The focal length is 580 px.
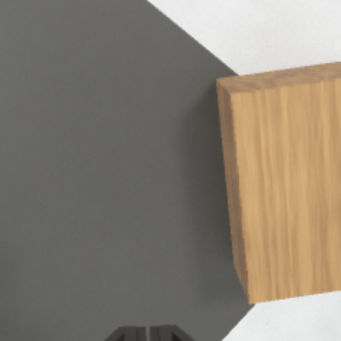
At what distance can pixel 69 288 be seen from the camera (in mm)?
249

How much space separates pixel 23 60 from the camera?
0.717ft

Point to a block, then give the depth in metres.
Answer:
[300, 179], 0.206 metres

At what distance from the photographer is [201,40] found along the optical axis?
0.222 meters

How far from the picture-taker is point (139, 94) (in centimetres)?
22.6

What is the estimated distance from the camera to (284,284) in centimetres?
21.9

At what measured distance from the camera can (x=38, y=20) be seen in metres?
0.215

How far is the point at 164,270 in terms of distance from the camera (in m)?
0.250

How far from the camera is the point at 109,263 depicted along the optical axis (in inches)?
9.71

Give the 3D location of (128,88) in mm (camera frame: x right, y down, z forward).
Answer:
(-16, -31, 225)
